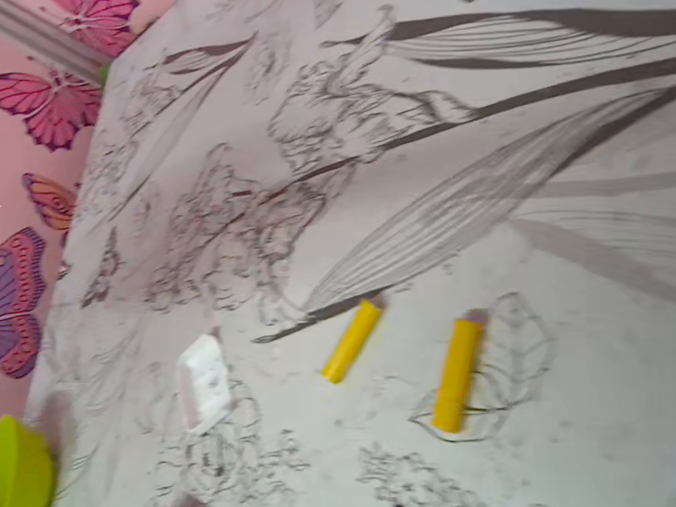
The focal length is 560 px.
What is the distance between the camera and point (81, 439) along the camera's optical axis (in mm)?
474

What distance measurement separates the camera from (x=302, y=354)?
1.082 feet

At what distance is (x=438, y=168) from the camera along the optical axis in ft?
1.01

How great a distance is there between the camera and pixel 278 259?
0.37 m

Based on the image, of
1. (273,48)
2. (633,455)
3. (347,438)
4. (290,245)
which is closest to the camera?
(633,455)

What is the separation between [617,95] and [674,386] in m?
0.10

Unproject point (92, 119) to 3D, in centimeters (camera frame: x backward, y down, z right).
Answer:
(-77.2, -18.8, -35.9)

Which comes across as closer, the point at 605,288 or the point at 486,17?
the point at 605,288

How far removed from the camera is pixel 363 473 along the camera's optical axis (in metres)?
0.28

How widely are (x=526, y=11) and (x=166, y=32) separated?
1.444 ft

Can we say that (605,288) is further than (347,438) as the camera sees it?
No

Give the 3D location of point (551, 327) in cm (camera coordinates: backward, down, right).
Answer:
(-25.2, 2.5, 7.3)

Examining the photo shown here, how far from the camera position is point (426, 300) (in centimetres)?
28.9

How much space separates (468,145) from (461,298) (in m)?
0.07

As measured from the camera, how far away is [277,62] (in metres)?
0.43

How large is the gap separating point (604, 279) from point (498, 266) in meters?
0.04

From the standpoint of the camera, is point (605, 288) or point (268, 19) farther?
point (268, 19)

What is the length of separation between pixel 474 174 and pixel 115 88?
54.8 cm

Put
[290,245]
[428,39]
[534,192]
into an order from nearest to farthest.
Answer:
[534,192], [428,39], [290,245]

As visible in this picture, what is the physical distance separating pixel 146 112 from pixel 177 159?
0.12 meters

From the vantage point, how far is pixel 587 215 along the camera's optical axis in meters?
0.26

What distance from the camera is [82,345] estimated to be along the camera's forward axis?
530mm

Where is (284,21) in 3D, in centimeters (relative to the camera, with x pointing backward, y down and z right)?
(-44.6, -16.9, -4.3)
